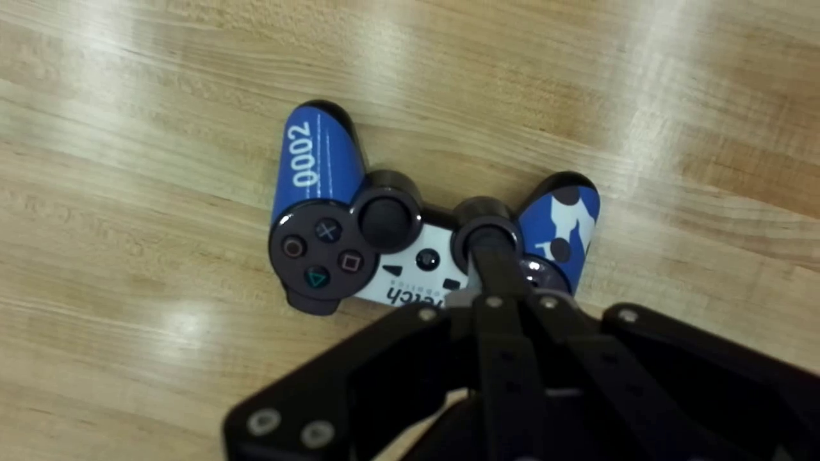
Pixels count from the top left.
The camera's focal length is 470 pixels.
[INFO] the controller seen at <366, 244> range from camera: 20.2 centimetres
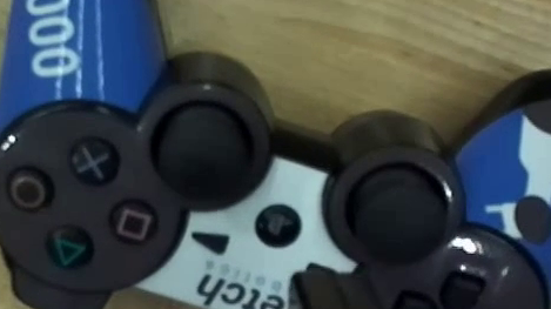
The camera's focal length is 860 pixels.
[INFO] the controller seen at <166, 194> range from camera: 19.7 centimetres
